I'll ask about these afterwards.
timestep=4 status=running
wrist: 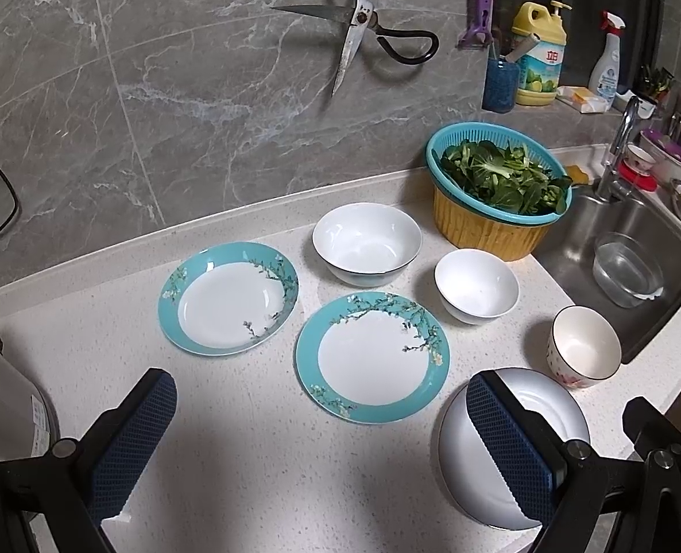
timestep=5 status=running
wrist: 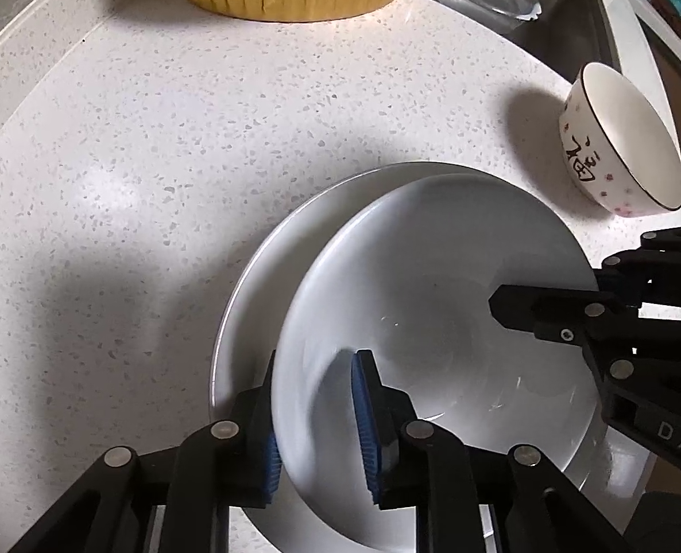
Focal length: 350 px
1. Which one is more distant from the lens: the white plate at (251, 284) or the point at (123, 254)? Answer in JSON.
{"result": "point at (123, 254)"}
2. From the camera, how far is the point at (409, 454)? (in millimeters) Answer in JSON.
{"result_mm": 74}
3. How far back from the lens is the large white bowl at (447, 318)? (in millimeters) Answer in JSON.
{"result_mm": 143}
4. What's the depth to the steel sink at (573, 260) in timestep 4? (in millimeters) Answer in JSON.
{"result_mm": 905}
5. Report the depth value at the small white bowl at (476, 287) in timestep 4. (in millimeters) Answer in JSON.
{"result_mm": 521}
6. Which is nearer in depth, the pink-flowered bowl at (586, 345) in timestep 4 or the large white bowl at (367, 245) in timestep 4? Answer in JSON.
{"result": "pink-flowered bowl"}
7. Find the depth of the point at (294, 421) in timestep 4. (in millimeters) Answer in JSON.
{"result_mm": 401}
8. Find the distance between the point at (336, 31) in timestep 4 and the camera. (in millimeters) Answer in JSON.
{"result_mm": 434}
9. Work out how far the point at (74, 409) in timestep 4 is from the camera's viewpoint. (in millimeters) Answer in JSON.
{"result_mm": 388}
